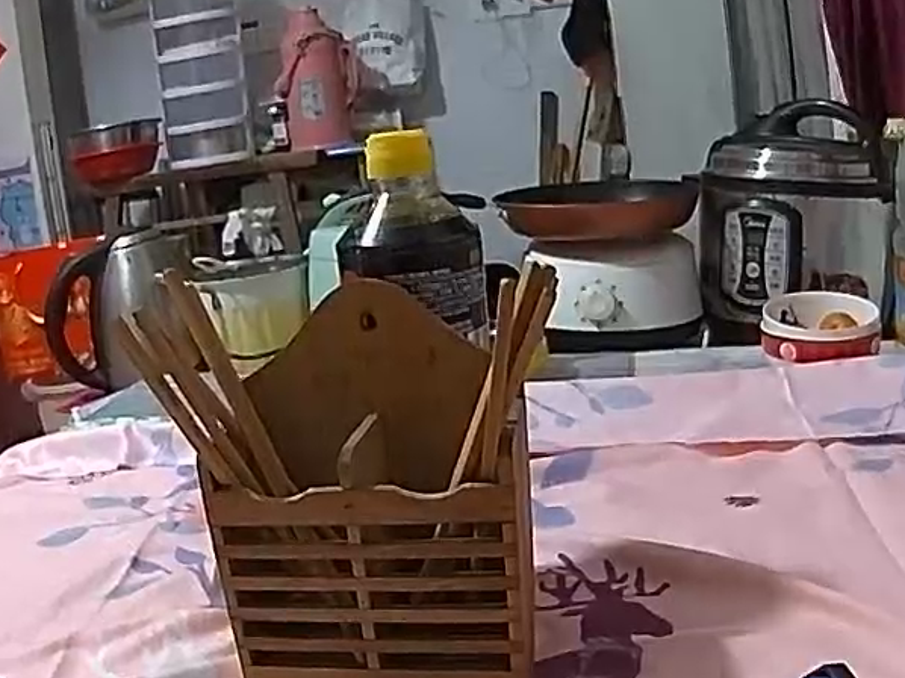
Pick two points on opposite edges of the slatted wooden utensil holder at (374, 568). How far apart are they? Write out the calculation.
Real size ≈ 14.8 cm
Edges: (203, 494), (528, 494)
Size in pixels = 528 - 203 = 325 px
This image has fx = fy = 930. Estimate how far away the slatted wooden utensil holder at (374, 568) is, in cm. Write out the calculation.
Depth = focal length * real size / size in pixels = 930 * 14.8 / 325 = 42.4 cm
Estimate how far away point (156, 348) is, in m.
0.400
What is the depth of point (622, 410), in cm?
75.6
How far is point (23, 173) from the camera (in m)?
2.445
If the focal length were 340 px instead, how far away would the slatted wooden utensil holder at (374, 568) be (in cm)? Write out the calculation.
Depth = focal length * real size / size in pixels = 340 * 14.8 / 325 = 15.5 cm
